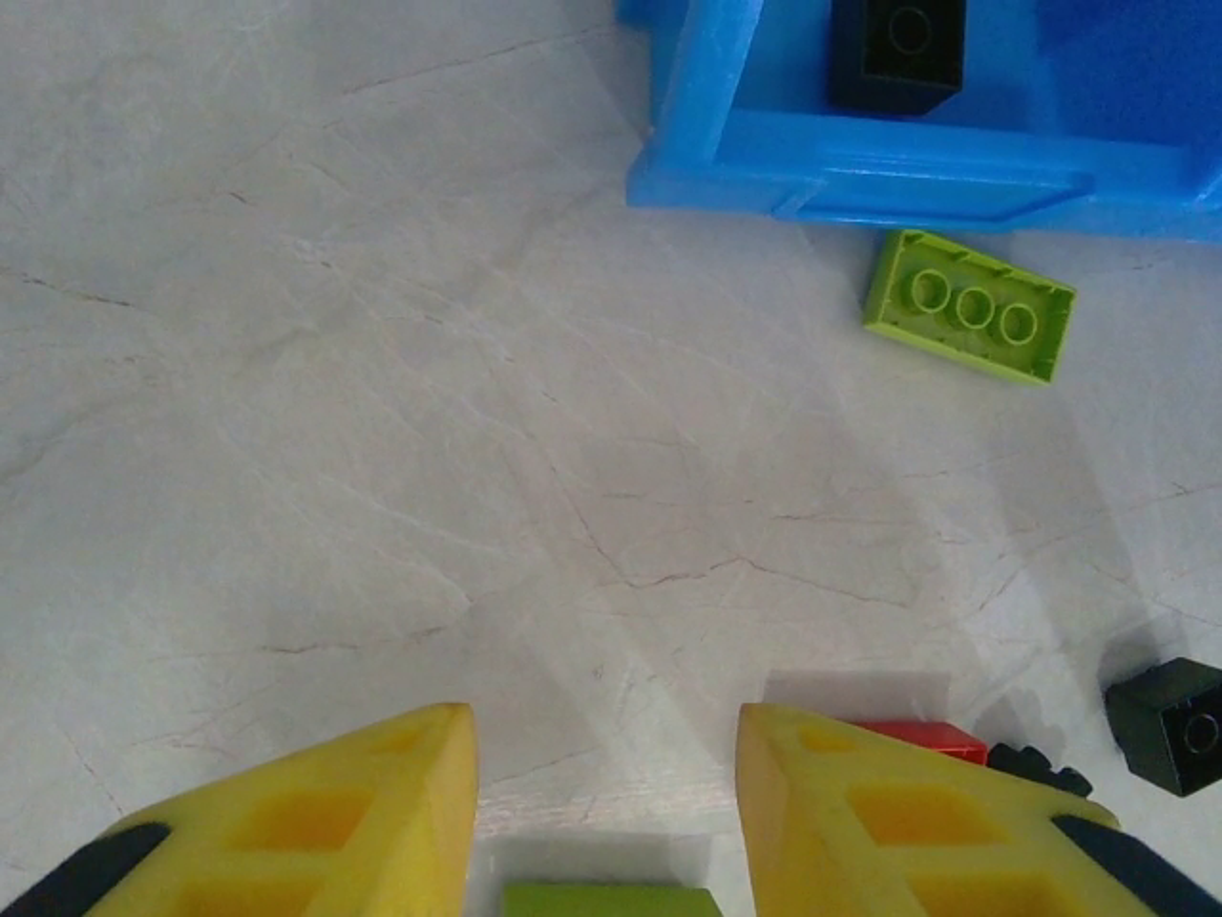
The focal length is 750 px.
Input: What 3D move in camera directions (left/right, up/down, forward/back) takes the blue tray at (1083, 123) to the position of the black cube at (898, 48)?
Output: 63 millimeters left, 12 millimeters up, 18 millimeters back
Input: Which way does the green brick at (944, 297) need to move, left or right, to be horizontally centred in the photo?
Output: Left
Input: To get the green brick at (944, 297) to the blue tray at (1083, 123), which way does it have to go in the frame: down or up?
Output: Up
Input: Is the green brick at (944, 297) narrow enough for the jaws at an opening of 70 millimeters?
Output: Yes
